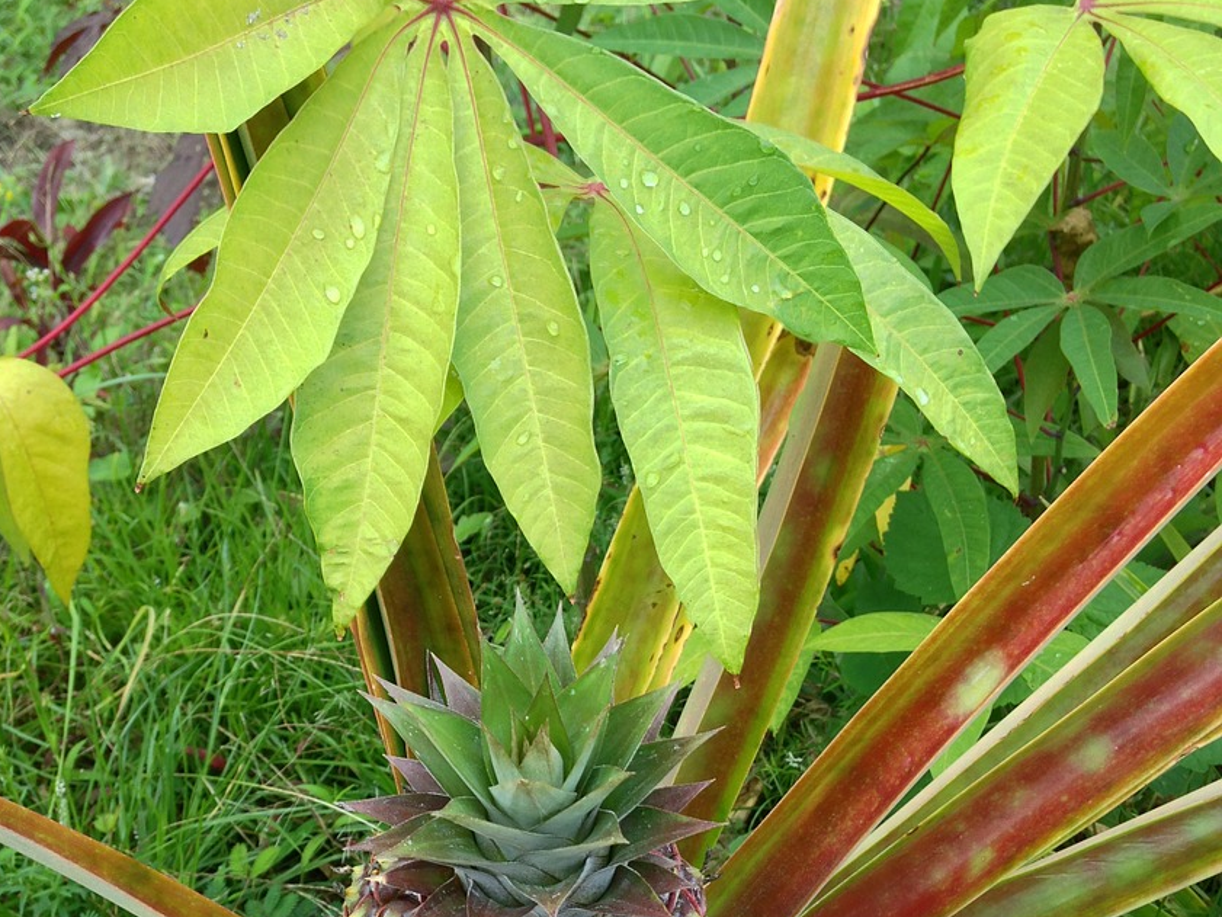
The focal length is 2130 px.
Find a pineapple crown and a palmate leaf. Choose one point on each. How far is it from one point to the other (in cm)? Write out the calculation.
Pineapple crown: at (532, 792), depth ~ 57.3 cm
Palmate leaf: at (387, 361), depth ~ 54.7 cm
Gap across the image ~ 11.7 cm
Depth gap = 57.3 - 54.7 = 2.6 cm
Straight-line distance = sqrt(gap across the image**2 + depth gap**2) = sqrt(11.7**2 + 2.6**2) = 12.0 cm
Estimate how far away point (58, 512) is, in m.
0.76
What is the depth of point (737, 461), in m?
0.56
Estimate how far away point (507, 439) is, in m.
0.56
